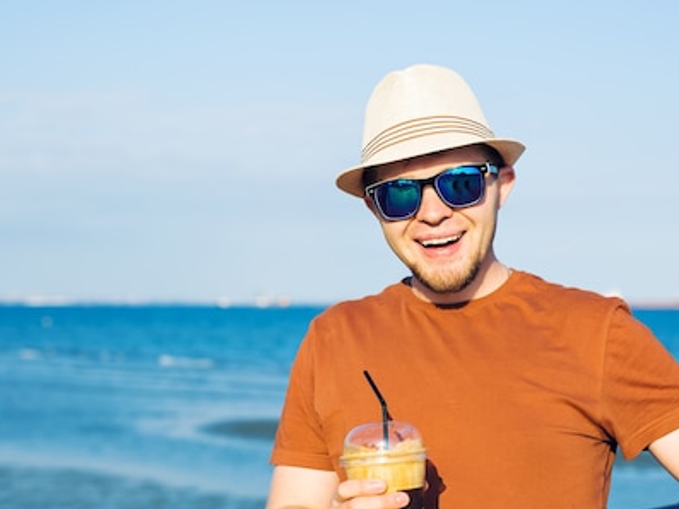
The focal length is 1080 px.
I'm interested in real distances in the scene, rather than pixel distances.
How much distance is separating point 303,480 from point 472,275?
1.98 feet

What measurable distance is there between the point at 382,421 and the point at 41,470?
13.0m

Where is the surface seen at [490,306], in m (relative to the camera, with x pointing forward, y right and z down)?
(2.33, 0.33, 0.11)

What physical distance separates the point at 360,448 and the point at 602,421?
1.74 feet

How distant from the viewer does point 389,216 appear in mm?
2416

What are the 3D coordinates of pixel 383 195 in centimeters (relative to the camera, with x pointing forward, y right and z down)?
(241, 10, -13)

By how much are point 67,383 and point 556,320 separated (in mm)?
28579

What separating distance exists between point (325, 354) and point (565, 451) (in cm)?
58

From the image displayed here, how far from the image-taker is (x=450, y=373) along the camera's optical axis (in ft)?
7.32

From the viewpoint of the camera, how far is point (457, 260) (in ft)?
7.65

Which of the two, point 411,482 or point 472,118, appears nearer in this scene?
point 411,482

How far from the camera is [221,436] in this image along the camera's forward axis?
18.1 meters

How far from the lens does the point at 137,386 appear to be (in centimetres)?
2913

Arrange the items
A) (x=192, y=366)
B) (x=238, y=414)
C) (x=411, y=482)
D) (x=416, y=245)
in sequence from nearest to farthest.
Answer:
(x=411, y=482), (x=416, y=245), (x=238, y=414), (x=192, y=366)

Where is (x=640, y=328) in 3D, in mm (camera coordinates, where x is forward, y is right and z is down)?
(2154, 609, 150)

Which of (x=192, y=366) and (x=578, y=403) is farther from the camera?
(x=192, y=366)

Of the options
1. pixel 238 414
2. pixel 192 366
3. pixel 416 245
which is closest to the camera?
pixel 416 245

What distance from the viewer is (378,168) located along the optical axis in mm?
2492

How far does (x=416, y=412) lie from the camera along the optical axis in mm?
2219

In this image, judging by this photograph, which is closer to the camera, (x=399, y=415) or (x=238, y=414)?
(x=399, y=415)

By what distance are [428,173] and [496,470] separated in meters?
0.67

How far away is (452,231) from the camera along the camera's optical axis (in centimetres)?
235

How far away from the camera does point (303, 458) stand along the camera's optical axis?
2420mm
